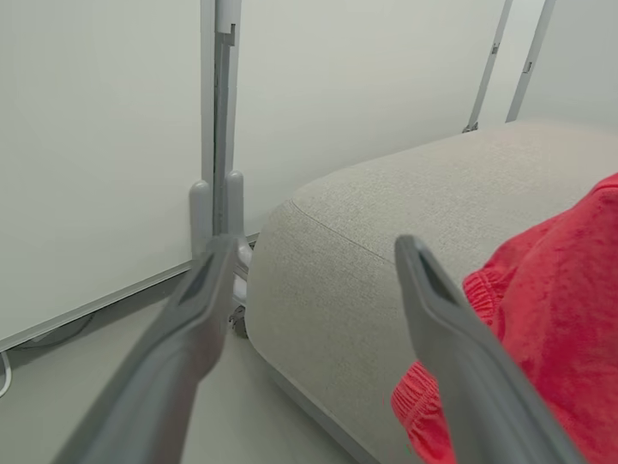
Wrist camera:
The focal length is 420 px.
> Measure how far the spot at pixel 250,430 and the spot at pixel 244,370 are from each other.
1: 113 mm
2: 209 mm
1
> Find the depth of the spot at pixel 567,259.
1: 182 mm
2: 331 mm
1
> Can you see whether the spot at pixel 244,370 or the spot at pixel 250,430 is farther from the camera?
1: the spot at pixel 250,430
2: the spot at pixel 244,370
2
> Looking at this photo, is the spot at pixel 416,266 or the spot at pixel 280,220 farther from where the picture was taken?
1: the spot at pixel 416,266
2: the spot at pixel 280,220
2
